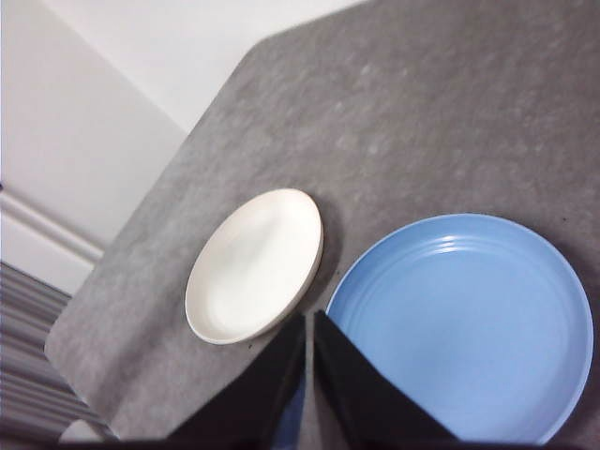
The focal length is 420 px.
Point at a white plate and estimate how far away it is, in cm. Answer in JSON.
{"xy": [255, 267], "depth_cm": 51.3}
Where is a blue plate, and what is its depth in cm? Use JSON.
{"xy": [463, 305], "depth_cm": 32.9}
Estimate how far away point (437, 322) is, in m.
0.333
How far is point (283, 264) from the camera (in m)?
0.481
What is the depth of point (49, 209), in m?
1.302
